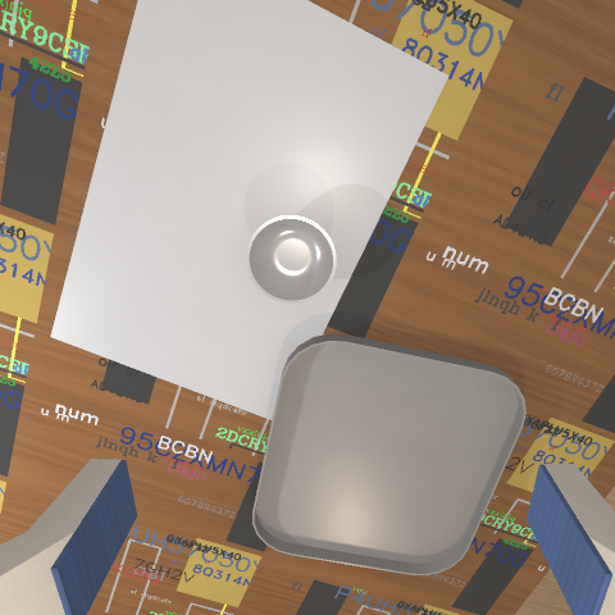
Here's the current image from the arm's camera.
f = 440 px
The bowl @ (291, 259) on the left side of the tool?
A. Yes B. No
A. Yes
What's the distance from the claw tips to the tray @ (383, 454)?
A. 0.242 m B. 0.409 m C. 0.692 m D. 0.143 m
B. 0.409 m
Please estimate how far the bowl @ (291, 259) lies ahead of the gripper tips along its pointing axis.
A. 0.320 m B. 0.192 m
A. 0.320 m
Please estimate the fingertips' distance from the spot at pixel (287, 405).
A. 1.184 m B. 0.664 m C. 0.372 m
C. 0.372 m
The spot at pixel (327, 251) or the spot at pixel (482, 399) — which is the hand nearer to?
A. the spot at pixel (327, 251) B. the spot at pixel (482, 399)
A. the spot at pixel (327, 251)
